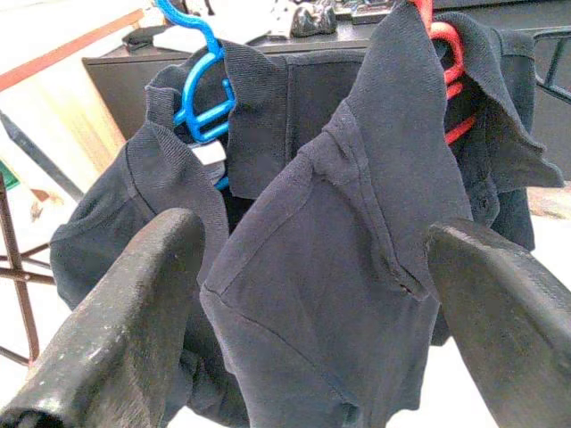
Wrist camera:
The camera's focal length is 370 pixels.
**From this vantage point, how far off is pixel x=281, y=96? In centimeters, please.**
about 25.3 centimeters

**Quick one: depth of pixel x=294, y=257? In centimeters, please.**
about 21.3 centimeters

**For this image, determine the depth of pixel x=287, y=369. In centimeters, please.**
about 25.2 centimeters

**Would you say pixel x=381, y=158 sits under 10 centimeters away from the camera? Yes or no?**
no

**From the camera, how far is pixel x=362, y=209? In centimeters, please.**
about 21.2 centimeters

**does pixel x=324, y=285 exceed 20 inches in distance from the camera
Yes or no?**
no

